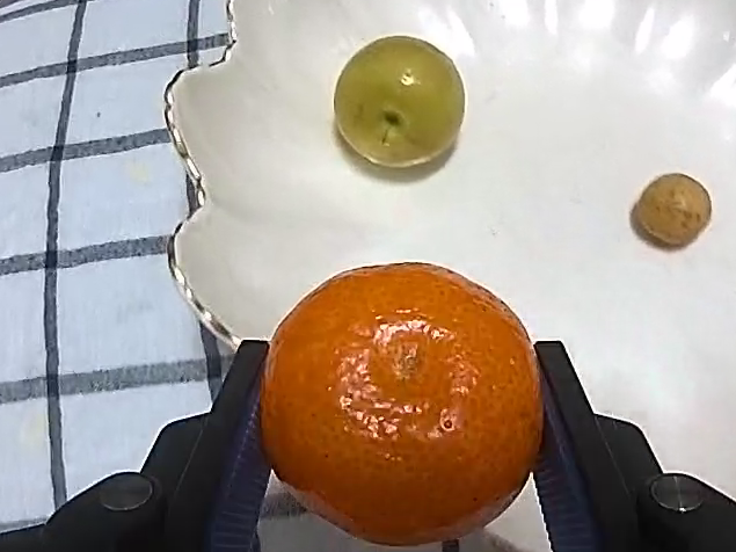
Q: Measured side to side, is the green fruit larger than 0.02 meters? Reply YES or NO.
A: YES.
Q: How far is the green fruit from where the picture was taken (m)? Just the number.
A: 0.246
